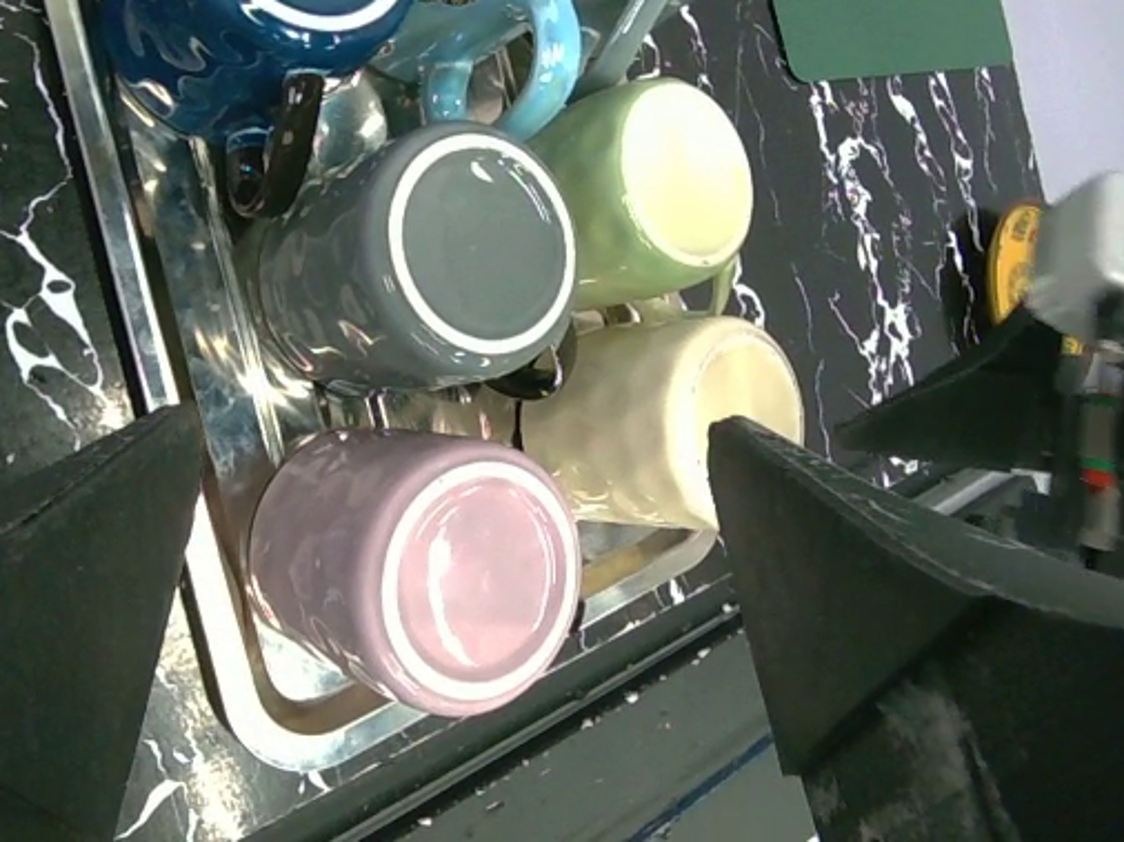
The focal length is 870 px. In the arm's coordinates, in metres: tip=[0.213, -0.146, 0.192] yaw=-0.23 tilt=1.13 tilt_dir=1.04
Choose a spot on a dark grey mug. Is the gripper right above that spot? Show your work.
Dark grey mug: pixel (418, 263)
Going straight down, the gripper lands at: (176, 445)
Gap right in the picture ≈ 0.045 m
Gap up in the picture ≈ 0.054 m
Picture right, in the arm's axes = (cos(yaw), sin(yaw)) = (cos(-0.23), sin(-0.23)) = (0.974, -0.228)
Picture up, in the arm's axes = (-sin(yaw), cos(yaw)) = (0.228, 0.974)
Move = gap right × picture right + gap up × picture up = 0.045 × (0.974, -0.228) + 0.054 × (0.228, 0.974) = (0.056, 0.042) m
New position = tip + move = (0.213, -0.146) + (0.056, 0.042) = (0.269, -0.104) m
Length of the move = √(0.056² + 0.042²) = 0.070 m
Lined up (within 0.02 m)? 0.070 ≥ 0.02, so no
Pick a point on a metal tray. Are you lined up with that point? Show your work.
Metal tray: pixel (292, 707)
Going straight down, the gripper lands at: (176, 445)
Gap right in the picture ≈ 0.047 m
Gap up in the picture ≈ -0.092 m
Picture right, in the arm's axes = (cos(yaw), sin(yaw)) = (cos(-0.23), sin(-0.23)) = (0.974, -0.228)
Picture up, in the arm's axes = (-sin(yaw), cos(yaw)) = (0.228, 0.974)
Move = gap right × picture right + gap up × picture up = 0.047 × (0.974, -0.228) + (-0.092) × (0.228, 0.974) = (0.025, -0.100) m
New position = tip + move = (0.213, -0.146) + (0.025, -0.100) = (0.238, -0.246) m
Length of the move = √(0.025² + (-0.100)²) = 0.103 m
Lined up (within 0.02 m)? 0.103 ≥ 0.02, so no
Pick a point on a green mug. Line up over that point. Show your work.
Green mug: pixel (647, 158)
Going straight down, the gripper lands at: (176, 445)
Gap right in the picture ≈ 0.138 m
Gap up in the picture ≈ 0.106 m
Picture right, in the arm's axes = (cos(yaw), sin(yaw)) = (cos(-0.23), sin(-0.23)) = (0.974, -0.228)
Picture up, in the arm's axes = (-sin(yaw), cos(yaw)) = (0.228, 0.974)
Move = gap right × picture right + gap up × picture up = 0.138 × (0.974, -0.228) + 0.106 × (0.228, 0.974) = (0.159, 0.072) m
New position = tip + move = (0.213, -0.146) + (0.159, 0.072) = (0.372, -0.074) m
Length of the move = √(0.159² + 0.072²) = 0.175 m
Lined up before the move (within 0.02 m)? 0.175 ≥ 0.02, so no
